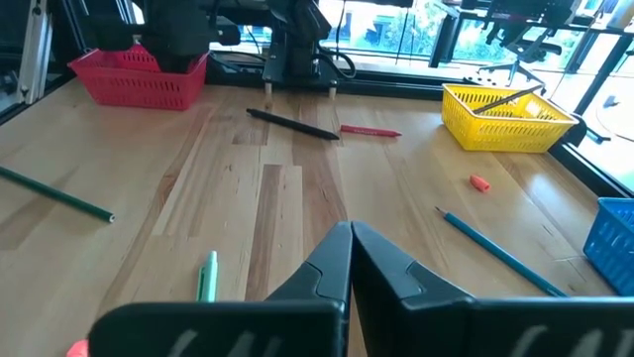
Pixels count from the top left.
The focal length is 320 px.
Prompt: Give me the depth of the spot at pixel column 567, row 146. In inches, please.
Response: 17.5 inches or so.

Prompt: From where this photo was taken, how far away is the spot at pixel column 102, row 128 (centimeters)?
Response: It's 39.2 centimeters away.

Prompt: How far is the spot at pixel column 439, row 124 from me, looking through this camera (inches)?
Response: 19.5 inches, roughly.

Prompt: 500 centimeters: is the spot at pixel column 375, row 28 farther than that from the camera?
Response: no

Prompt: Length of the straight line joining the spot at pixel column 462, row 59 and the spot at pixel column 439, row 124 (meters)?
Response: Approximately 3.209 meters.

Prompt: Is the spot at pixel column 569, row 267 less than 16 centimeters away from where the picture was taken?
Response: no

